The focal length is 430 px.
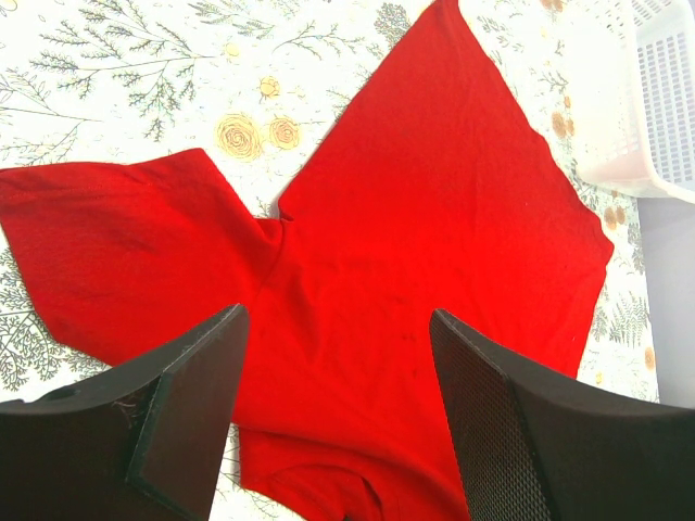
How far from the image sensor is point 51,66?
257mm

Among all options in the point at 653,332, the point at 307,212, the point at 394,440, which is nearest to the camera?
the point at 307,212

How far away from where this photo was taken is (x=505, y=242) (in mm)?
493

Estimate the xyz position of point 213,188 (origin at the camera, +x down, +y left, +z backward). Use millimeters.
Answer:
(-52, 85, -289)

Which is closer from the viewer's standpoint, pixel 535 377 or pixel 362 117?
pixel 535 377

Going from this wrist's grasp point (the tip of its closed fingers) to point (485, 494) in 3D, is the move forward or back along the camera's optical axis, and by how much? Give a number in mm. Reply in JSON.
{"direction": "back", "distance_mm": 59}

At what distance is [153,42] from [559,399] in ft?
1.09

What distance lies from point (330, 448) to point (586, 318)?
436mm

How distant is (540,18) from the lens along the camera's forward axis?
0.61 m

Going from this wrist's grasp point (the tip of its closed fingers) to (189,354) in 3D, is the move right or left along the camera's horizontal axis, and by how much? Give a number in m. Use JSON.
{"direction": "left", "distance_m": 0.033}

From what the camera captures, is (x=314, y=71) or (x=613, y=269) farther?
(x=613, y=269)

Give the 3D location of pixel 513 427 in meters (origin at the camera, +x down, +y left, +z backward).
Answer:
(0.029, -0.032, -0.077)

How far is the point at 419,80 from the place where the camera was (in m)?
0.44

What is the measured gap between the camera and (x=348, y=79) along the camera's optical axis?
15.43 inches

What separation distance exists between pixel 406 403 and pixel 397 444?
0.116 feet

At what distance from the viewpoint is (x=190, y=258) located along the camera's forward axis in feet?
0.94

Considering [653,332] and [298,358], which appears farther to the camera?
[653,332]

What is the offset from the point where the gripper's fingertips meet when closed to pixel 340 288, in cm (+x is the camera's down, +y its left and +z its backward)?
(0.2, -0.3, -20.4)

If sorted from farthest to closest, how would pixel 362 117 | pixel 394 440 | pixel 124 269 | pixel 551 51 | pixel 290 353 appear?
pixel 551 51 → pixel 362 117 → pixel 394 440 → pixel 290 353 → pixel 124 269

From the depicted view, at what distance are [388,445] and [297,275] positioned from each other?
165mm

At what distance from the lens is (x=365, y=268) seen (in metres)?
0.37

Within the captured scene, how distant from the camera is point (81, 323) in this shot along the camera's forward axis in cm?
24.9

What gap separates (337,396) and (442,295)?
6.07 inches

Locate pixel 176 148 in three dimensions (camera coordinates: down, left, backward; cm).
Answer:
(-8.1, 11.3, -29.5)

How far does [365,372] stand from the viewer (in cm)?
35.8

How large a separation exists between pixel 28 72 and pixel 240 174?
13.9 centimetres

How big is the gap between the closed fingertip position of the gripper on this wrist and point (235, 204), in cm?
17.2
